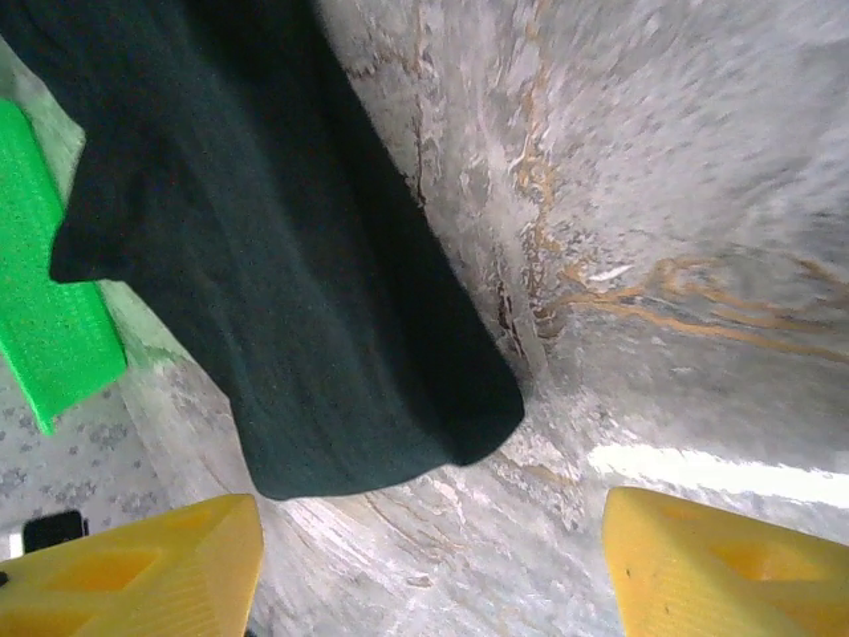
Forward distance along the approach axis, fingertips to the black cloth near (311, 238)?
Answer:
About 7.0 cm, forward only.
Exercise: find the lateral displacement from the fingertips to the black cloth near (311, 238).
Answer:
My estimate is 3.3 cm to the left.
